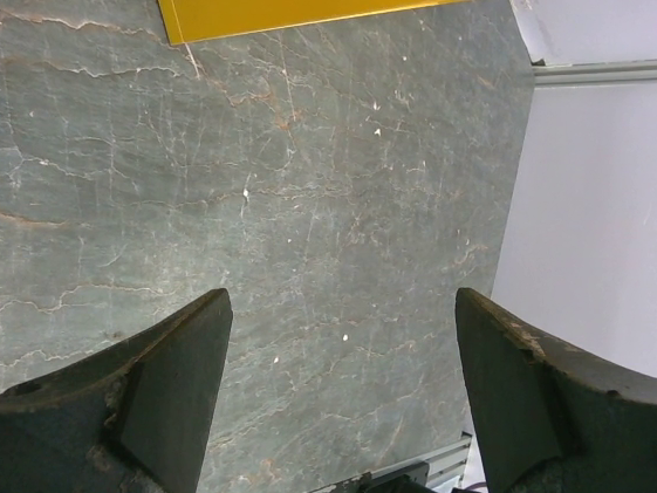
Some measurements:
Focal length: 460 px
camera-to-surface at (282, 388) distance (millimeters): 385
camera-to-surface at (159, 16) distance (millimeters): 251
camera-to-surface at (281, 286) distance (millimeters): 364
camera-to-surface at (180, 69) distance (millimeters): 266
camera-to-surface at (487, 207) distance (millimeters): 748
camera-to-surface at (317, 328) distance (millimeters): 413
